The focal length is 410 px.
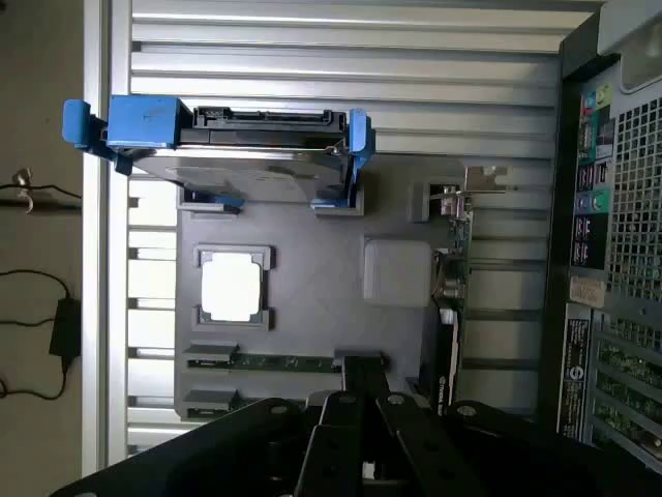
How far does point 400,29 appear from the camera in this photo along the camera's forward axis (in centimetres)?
31.2

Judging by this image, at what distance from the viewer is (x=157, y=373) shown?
32.5 cm

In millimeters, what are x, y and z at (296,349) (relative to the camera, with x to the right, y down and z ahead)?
(-26, 74, 313)

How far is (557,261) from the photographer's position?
294mm

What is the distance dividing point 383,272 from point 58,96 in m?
1.412

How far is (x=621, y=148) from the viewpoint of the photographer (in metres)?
0.245

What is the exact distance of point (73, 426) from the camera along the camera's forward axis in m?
1.227

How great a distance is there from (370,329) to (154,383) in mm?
179

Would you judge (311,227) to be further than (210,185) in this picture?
Yes

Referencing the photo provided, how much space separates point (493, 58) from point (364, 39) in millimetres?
100

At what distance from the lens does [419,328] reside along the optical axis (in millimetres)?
310

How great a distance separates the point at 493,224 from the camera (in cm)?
31.6

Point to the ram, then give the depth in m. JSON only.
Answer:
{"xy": [281, 361], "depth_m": 0.309}

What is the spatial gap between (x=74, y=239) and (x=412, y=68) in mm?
1200

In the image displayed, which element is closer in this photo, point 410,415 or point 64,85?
point 410,415

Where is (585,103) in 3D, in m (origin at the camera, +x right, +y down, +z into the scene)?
(0.178, -0.104, 0.280)

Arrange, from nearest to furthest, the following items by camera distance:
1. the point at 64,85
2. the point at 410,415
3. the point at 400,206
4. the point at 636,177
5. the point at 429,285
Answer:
1. the point at 410,415
2. the point at 429,285
3. the point at 636,177
4. the point at 400,206
5. the point at 64,85

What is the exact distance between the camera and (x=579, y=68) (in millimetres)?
269
